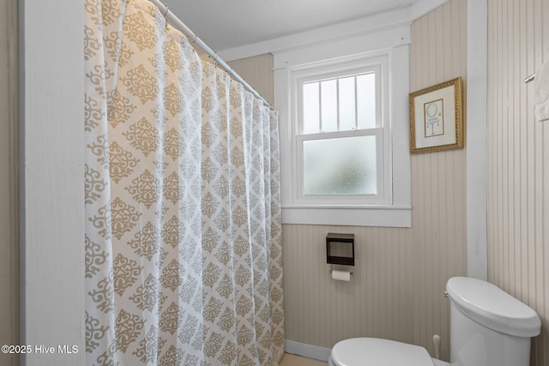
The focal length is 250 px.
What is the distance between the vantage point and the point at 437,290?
148cm

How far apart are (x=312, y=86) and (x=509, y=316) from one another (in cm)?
168

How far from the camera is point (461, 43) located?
1375 mm

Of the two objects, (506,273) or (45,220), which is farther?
(506,273)

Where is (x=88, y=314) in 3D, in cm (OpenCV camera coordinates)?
(-46, 32, 61)

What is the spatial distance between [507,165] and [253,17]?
5.48 feet

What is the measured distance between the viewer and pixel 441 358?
145 cm

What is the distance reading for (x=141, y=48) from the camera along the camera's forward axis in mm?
793

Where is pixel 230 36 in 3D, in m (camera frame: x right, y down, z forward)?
(-0.34, -1.12, 1.89)

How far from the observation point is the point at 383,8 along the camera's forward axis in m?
1.60

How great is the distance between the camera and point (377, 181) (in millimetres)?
1727

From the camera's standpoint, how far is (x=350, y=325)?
5.61 ft

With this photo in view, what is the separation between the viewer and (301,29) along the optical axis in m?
1.81

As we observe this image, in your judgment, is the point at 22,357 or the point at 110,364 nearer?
the point at 22,357

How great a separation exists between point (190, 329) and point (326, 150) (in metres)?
1.42

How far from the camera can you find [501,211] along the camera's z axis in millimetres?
1134

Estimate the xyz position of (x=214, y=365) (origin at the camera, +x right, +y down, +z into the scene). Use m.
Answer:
(-0.28, 0.86, 1.17)

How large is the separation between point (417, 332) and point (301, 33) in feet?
7.18

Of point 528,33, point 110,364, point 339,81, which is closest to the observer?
point 110,364

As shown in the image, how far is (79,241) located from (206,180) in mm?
691

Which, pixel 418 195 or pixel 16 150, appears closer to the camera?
pixel 16 150

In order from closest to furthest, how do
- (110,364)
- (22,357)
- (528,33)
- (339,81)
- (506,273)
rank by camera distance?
1. (22,357)
2. (110,364)
3. (528,33)
4. (506,273)
5. (339,81)

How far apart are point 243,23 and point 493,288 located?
208cm
